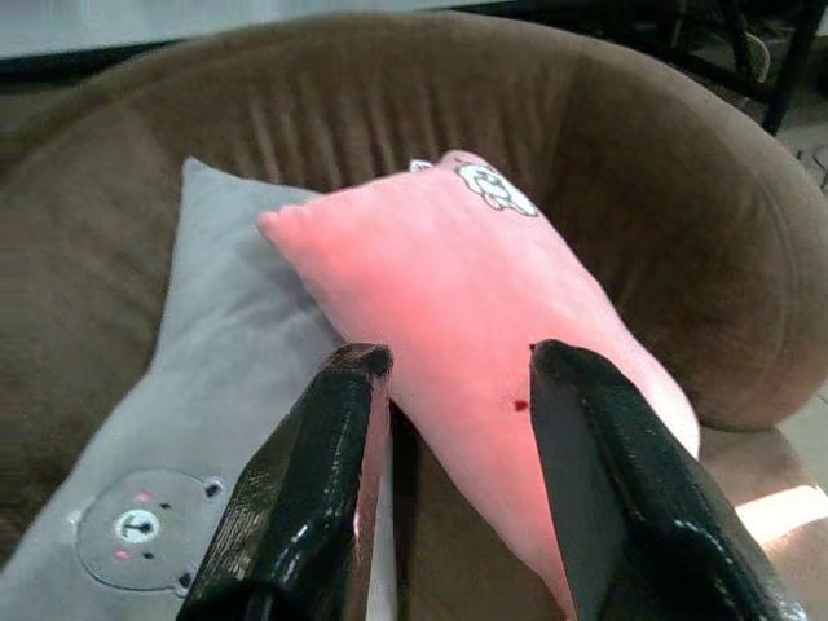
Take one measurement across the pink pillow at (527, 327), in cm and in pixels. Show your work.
Physical size ≈ 19.3 cm
Endpoints: (412, 417), (592, 278)
Apparent size = √((592 − 412)² + (417 − 278)²) = 227 px
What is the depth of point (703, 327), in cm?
52.1
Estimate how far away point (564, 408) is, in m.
0.08
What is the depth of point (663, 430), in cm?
6.9
